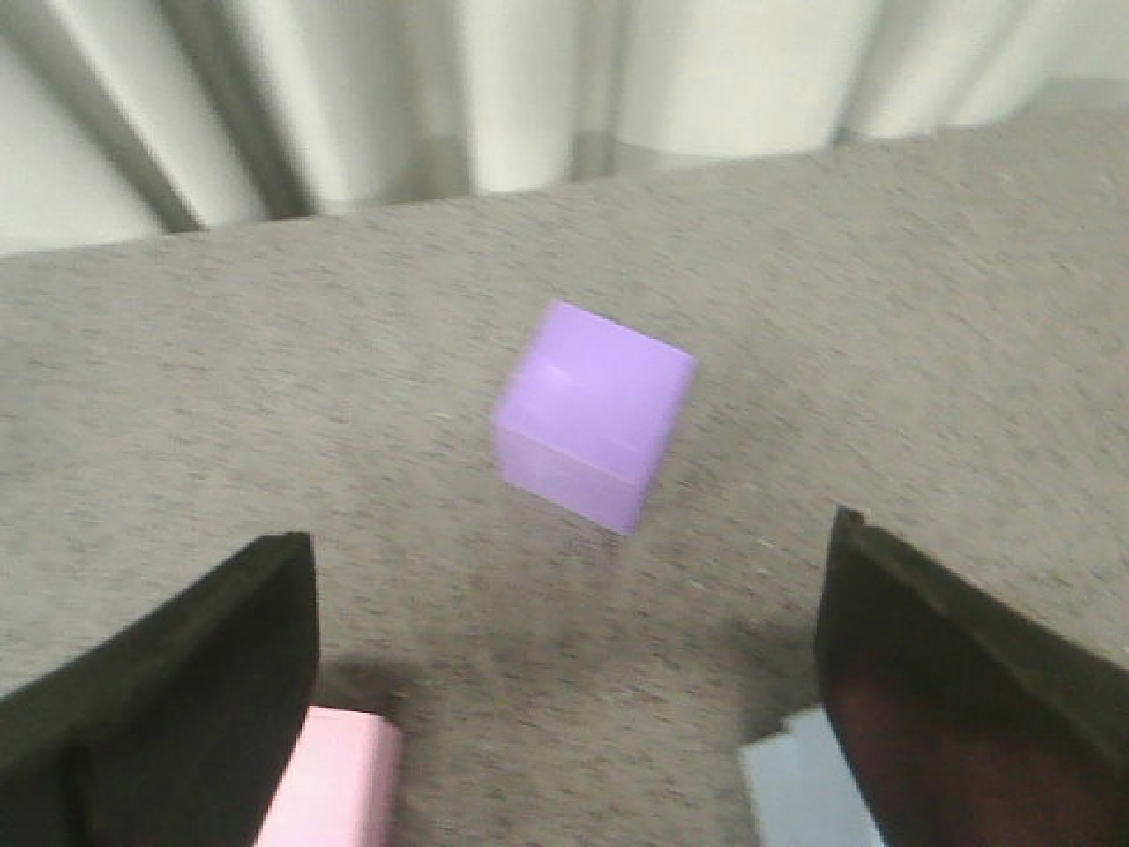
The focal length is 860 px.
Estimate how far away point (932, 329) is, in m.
0.41
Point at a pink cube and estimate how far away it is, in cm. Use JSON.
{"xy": [336, 793], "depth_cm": 26.0}
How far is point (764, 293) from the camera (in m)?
0.42
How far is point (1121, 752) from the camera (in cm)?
6.2
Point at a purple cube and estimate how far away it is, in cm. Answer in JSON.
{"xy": [586, 415], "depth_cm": 32.0}
